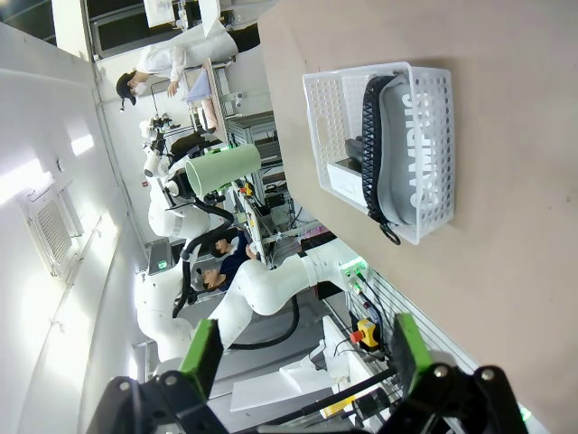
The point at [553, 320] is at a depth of 0.3 m.
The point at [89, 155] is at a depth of 3.9 m.
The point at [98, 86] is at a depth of 4.6 m.
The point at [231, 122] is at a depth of 2.4 m.
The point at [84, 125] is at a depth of 3.8 m.
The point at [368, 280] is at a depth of 1.0 m.
